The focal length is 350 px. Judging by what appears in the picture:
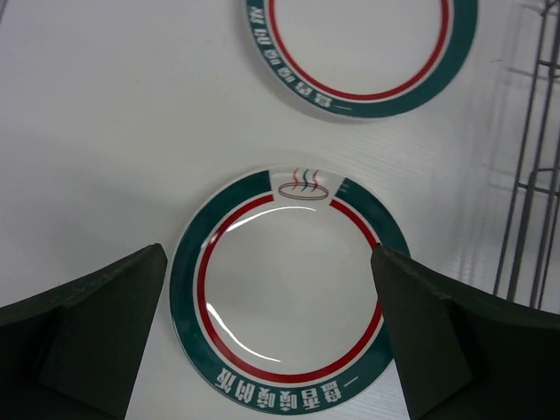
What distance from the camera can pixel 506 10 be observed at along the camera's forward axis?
0.312 metres

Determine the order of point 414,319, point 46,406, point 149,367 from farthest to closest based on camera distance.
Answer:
point 149,367, point 414,319, point 46,406

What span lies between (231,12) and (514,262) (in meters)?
0.331

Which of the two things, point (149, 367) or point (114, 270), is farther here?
point (149, 367)

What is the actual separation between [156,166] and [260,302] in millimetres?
141

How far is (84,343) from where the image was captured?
90 mm

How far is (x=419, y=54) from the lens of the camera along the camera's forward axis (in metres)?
0.300

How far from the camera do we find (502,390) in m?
0.066

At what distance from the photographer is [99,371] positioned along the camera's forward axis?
9.7 cm

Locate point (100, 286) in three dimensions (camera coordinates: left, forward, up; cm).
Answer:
(5.1, 9.8, -2.1)

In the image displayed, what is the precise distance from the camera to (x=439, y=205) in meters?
0.305

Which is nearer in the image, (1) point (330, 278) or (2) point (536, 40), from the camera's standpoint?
(1) point (330, 278)

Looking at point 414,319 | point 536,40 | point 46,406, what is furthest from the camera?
point 536,40

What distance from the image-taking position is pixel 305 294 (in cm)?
29.2

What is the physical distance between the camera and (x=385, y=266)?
0.439 feet

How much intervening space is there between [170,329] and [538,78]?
0.393 m

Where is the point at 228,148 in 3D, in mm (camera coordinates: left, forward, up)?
(43, 290, 51)

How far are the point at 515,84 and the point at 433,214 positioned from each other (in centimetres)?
14.3

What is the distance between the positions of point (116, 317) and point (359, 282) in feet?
0.736

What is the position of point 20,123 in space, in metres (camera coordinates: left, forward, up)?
(0.207, 0.276, 0.069)

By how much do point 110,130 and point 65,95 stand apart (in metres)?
0.045

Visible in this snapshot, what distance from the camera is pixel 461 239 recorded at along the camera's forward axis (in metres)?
0.306

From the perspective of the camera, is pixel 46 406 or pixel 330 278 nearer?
pixel 46 406
